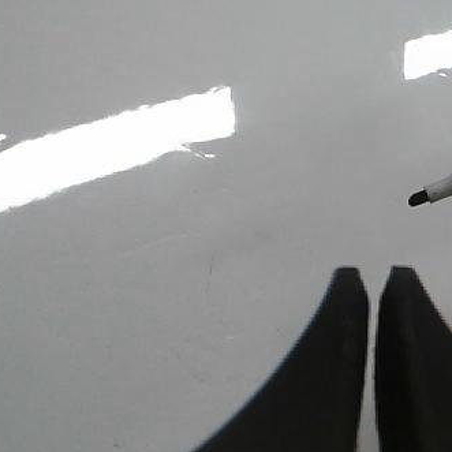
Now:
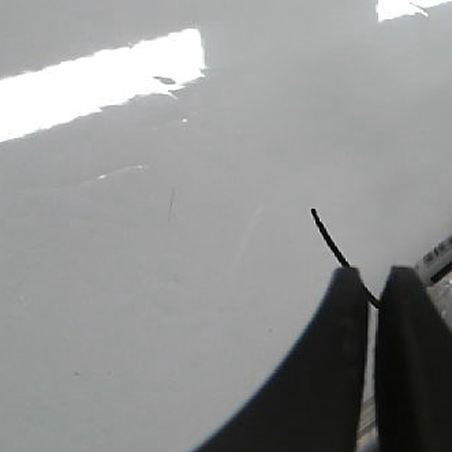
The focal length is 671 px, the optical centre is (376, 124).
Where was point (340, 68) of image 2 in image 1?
[369, 132]
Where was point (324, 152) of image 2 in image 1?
[353, 216]
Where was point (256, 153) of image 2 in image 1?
[285, 217]
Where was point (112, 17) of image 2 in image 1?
[150, 83]
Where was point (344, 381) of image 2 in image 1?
on the gripper
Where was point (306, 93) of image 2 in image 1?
[336, 157]
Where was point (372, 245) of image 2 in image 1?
hidden
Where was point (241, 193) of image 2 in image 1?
[270, 257]
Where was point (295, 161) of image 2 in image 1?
[324, 226]
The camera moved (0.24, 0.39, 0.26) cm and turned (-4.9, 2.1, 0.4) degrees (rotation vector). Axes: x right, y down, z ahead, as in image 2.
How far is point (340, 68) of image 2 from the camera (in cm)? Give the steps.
Same point in image 1: (369, 132)
Lens distortion: small
With the camera's turn undone = (369, 132) rotated by (4.9, -2.1, -0.4) degrees = (344, 75)
Parallax in y = 75 - 68 = 7 px, too small to triangulate
Depth by eye ≈ 40.1 cm
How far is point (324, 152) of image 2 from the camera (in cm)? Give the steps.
Same point in image 1: (353, 216)
Lens distortion: small
With the camera's turn undone = (353, 216) rotated by (4.9, -2.1, -0.4) degrees = (329, 158)
Parallax in y = 158 - 152 = 6 px, too small to triangulate
Depth by eye ≈ 36.8 cm
